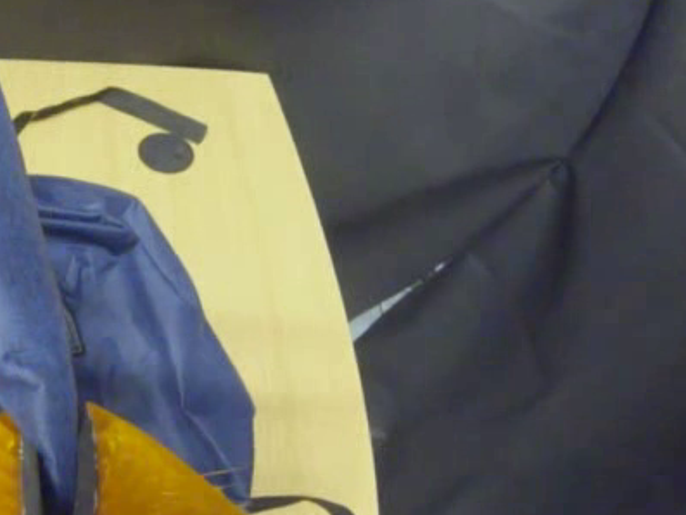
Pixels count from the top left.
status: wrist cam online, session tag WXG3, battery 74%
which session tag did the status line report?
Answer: The session tag is WXG3.
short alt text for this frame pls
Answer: Blue fabric item on pale wood, dark sheeting behind
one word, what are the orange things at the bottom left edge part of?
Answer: Gripper
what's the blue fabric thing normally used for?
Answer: Carrying belongings
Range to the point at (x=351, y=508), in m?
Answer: 0.446
